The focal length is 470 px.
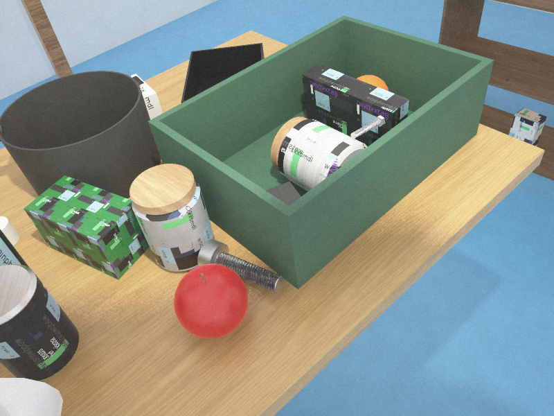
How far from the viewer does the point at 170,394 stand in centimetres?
46.6

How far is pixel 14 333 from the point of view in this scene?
0.43 m

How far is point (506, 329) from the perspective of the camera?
1.36 meters

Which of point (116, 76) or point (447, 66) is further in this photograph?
point (116, 76)

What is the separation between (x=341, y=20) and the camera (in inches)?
29.77

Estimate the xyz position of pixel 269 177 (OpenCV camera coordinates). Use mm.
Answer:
(-11, -44, 679)

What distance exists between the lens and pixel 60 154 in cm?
59.8

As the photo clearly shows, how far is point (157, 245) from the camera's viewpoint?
1.773ft

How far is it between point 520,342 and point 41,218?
1.29m

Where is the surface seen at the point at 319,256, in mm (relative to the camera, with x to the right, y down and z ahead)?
(49, 56, 538)

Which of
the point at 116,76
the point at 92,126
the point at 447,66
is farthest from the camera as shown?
the point at 92,126

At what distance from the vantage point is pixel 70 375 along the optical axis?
0.49 m

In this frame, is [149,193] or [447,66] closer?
[149,193]

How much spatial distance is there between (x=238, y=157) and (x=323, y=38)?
0.23m

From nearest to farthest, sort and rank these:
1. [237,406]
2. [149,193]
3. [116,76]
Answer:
[237,406] < [149,193] < [116,76]

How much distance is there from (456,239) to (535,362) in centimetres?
92.8

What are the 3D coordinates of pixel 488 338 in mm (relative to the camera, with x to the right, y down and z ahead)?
(607, 373, 1348)

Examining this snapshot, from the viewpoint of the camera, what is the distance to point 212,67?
2.929 ft

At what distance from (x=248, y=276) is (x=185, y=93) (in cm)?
37.9

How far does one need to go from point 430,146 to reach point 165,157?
349 mm

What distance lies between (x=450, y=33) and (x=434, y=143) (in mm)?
1403

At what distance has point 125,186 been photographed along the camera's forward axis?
67.1cm
